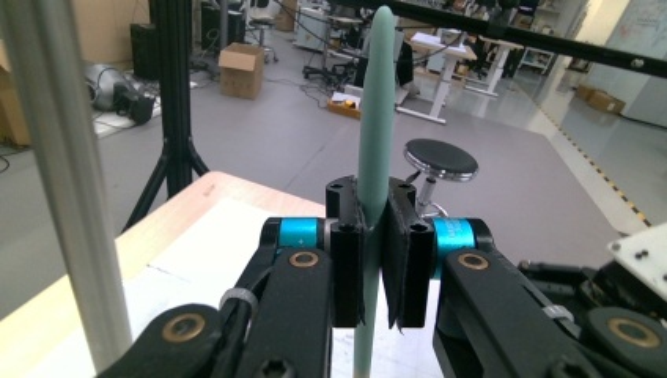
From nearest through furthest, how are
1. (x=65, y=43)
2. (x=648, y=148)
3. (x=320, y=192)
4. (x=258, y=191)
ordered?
(x=65, y=43) < (x=258, y=191) < (x=320, y=192) < (x=648, y=148)

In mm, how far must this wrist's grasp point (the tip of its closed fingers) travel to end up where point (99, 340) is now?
154

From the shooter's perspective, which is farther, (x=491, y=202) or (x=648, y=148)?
(x=648, y=148)

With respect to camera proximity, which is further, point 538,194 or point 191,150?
point 538,194

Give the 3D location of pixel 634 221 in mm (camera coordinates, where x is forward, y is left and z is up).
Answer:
(2377, -2112, -230)

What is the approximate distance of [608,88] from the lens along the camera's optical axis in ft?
16.800

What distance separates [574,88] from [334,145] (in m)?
5.013

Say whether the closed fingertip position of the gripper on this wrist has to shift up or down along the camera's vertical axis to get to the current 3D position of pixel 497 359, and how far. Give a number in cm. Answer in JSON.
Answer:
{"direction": "down", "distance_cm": 1.8}

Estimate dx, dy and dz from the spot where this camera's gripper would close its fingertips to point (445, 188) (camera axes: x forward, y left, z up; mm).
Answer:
(2162, -738, 9)

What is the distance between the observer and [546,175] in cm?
276.6

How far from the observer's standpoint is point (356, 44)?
12.103 ft

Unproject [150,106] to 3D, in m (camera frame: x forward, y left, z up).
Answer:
(2.145, 1.159, 0.519)

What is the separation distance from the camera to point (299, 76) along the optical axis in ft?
12.354

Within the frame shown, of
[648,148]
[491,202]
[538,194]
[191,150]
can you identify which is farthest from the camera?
[648,148]

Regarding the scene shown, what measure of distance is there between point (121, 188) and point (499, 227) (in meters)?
2.045

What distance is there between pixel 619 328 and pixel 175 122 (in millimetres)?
1438

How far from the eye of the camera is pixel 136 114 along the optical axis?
83.14 inches

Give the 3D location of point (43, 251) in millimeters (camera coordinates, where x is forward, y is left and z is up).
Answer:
(1273, 1092, -236)

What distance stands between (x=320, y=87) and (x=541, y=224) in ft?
7.897

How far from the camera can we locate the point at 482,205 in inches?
85.38

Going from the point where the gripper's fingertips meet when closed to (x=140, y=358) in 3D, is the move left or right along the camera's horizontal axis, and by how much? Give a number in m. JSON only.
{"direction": "left", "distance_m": 0.038}

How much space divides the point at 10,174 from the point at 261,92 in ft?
6.365

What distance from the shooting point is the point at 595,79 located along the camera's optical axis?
5262 mm

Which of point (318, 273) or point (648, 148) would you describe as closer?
point (318, 273)

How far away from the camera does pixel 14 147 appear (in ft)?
5.724

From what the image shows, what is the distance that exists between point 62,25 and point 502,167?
9.889 feet

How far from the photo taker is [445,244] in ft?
0.266
